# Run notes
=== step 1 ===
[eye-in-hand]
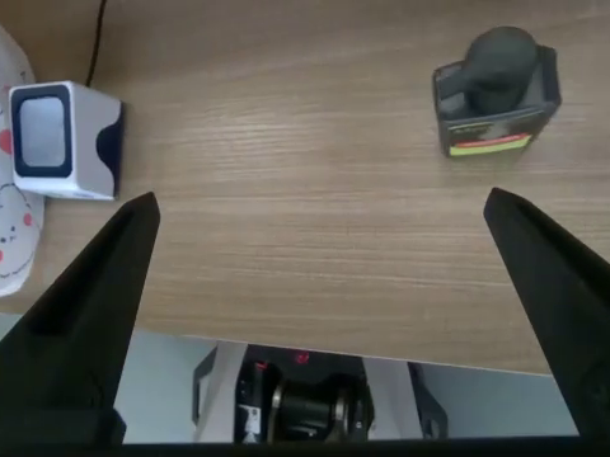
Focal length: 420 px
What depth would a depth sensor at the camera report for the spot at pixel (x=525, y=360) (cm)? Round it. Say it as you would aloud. Thirty-one centimetres
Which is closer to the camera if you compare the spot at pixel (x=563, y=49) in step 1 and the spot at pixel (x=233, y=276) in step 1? The spot at pixel (x=563, y=49) in step 1
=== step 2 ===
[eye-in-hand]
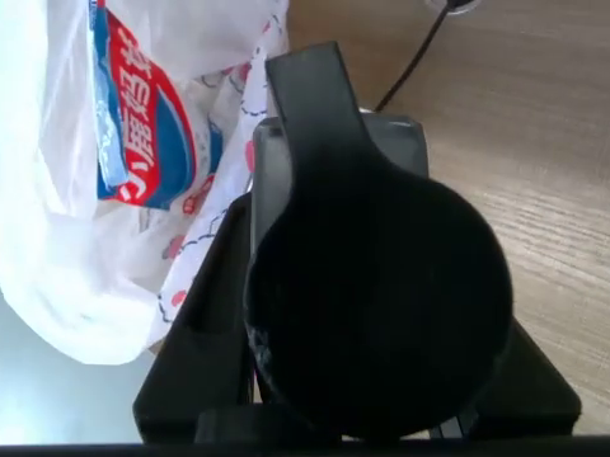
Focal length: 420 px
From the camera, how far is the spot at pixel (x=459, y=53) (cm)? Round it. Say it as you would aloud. Thirty-three centimetres
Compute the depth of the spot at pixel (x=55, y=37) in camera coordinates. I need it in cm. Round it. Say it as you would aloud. Twenty-five centimetres
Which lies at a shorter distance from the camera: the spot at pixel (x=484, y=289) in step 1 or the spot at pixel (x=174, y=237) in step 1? The spot at pixel (x=484, y=289) in step 1
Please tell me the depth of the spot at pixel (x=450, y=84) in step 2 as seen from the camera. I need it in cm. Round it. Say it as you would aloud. Thirty-three centimetres
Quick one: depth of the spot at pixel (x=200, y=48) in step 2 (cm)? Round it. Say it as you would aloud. Thirty-three centimetres
